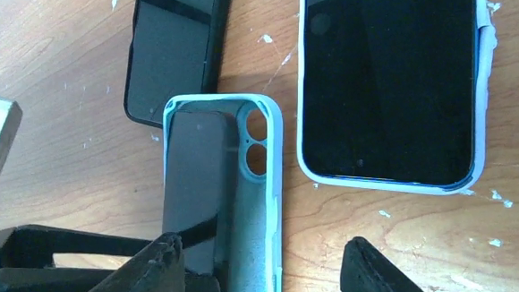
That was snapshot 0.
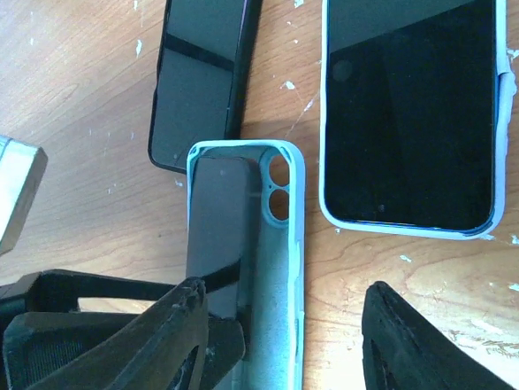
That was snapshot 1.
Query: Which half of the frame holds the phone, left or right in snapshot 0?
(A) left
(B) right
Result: (B) right
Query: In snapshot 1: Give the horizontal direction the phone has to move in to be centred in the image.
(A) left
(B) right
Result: (A) left
